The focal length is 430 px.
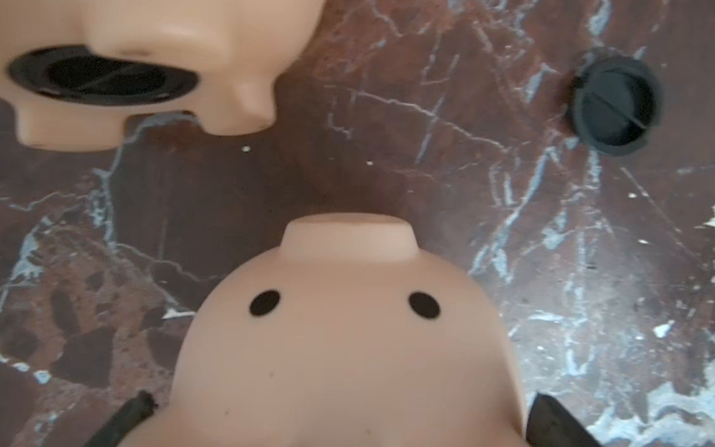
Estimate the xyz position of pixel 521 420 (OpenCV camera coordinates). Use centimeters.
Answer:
(3.4, 3.8, 9.6)

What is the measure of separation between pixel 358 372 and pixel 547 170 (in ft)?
0.416

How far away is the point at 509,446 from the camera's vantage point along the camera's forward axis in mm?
86

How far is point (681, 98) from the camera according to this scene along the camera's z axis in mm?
174

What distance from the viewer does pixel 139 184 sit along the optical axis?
17.1cm

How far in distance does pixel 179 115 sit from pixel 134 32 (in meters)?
0.101

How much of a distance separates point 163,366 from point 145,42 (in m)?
0.147

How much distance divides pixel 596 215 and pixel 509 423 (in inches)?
4.65

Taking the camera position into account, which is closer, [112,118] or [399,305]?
[399,305]

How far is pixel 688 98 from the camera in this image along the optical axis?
0.570ft

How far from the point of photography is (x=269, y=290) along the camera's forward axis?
103 mm

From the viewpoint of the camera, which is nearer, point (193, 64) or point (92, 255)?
point (193, 64)

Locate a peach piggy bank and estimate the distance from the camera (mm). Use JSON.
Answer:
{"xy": [349, 366], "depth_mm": 88}

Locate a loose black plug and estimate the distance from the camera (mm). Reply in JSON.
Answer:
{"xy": [615, 107], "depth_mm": 169}

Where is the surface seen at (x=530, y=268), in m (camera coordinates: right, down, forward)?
(0.071, 0.017, 0.183)

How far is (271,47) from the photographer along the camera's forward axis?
0.358ft

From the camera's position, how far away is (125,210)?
173 millimetres

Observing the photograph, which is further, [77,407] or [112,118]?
[77,407]

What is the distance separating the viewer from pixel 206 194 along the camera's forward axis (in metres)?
0.173
